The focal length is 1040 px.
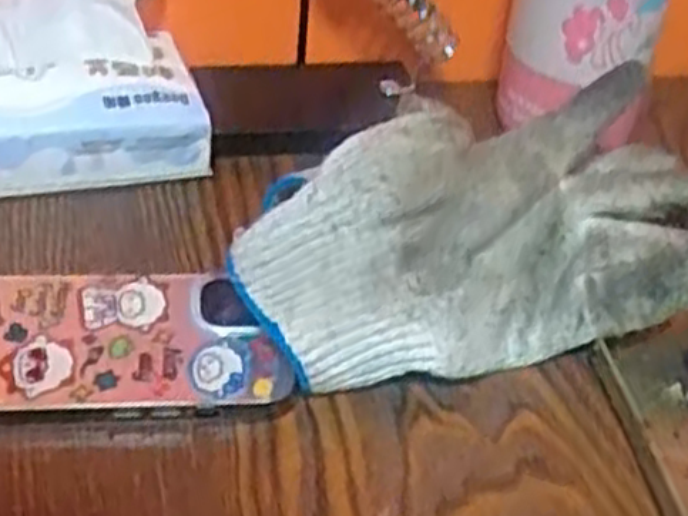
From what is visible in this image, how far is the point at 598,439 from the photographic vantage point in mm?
368

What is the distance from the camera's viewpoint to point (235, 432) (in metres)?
0.353

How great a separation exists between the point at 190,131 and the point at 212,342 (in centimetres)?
11.0

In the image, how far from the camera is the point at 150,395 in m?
0.358

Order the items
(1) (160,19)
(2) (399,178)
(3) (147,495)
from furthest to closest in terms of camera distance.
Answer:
(1) (160,19)
(2) (399,178)
(3) (147,495)

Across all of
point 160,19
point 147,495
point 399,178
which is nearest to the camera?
point 147,495

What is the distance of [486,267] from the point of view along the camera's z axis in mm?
393

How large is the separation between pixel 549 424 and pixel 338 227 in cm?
10.3

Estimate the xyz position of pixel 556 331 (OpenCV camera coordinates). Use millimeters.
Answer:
(79, 27, 388)

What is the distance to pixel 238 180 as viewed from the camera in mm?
473

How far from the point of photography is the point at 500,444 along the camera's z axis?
36.3cm

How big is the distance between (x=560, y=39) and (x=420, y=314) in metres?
0.173

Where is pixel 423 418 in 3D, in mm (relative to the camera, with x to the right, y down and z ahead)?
(28, 56, 366)

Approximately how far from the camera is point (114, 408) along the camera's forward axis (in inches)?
13.93

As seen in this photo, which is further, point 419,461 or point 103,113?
point 103,113

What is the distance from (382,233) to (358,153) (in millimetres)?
29

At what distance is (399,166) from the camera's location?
0.367 metres

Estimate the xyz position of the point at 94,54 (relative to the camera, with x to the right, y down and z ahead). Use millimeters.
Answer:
(-107, -87, 446)

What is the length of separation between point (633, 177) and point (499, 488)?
13.3 cm

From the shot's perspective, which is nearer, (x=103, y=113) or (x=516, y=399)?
(x=516, y=399)

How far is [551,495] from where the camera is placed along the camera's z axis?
0.346 m
